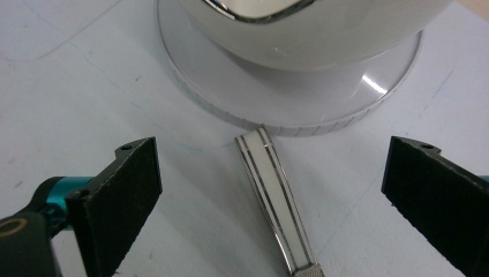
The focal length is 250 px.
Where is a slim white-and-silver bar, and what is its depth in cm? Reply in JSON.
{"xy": [273, 196], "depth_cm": 12.4}
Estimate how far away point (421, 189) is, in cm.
8.1
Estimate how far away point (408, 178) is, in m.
0.086
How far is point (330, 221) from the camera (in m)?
0.138
